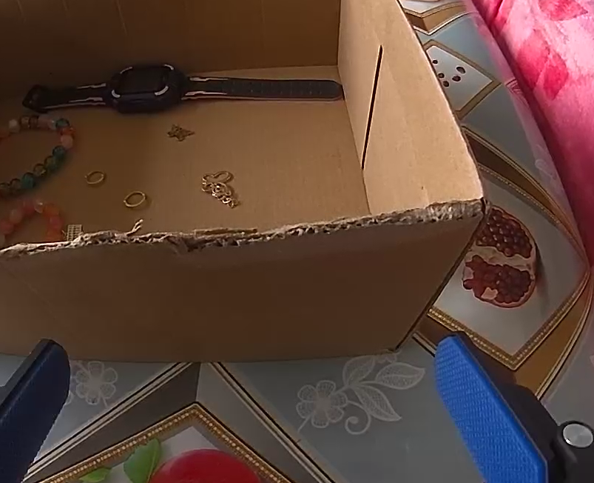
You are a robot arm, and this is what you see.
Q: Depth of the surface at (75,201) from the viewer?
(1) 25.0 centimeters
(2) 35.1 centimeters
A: 1
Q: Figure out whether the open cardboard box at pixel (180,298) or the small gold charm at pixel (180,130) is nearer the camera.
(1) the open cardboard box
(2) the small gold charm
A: 1
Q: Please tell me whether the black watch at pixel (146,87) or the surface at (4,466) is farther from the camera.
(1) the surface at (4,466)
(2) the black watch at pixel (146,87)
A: 2
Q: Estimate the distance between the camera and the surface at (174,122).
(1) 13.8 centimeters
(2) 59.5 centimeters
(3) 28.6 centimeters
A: 3
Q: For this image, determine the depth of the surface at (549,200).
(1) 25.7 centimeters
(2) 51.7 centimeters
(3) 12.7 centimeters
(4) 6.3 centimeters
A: 1
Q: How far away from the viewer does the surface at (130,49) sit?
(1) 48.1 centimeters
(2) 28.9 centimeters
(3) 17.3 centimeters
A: 2
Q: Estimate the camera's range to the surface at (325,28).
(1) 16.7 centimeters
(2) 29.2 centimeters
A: 2
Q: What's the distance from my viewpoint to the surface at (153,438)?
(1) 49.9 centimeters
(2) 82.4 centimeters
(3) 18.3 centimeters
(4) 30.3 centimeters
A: 3
